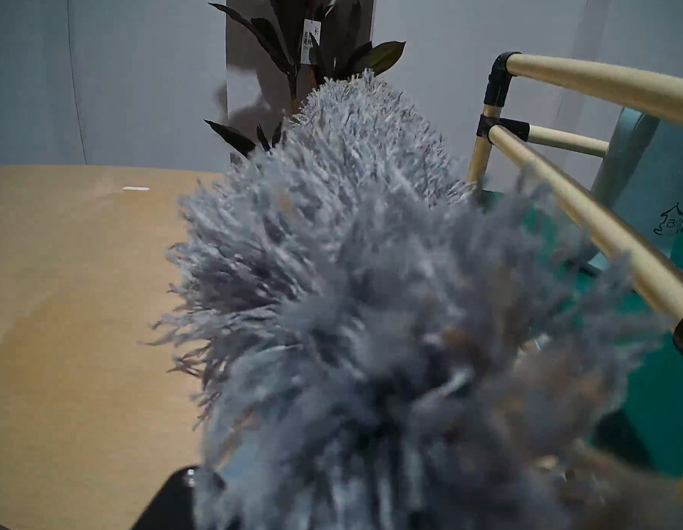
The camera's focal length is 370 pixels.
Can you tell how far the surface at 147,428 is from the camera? 23.6 cm
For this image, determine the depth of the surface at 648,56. 112.9 cm
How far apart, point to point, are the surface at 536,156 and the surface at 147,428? 42.6 cm
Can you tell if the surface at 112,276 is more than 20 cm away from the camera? Yes
